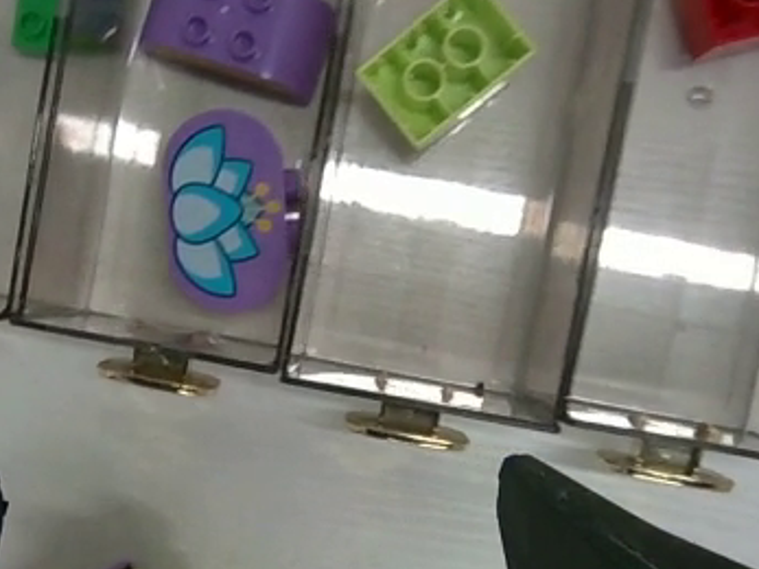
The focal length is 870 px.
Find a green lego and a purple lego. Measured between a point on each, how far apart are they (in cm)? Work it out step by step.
Green lego: at (464, 49), depth ≈ 27.6 cm
Purple lego: at (226, 20), depth ≈ 27.7 cm
Offset across the image ≈ 7.7 cm
Depth offset = 27.7 - 27.6 = 0.1 cm
Straight-line distance = √(offset across the image² + depth offset²) = √(7.7² + 0.1²) = 7.7 cm
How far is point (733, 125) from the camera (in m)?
0.287
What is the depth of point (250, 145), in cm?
26.8
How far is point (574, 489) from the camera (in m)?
0.123
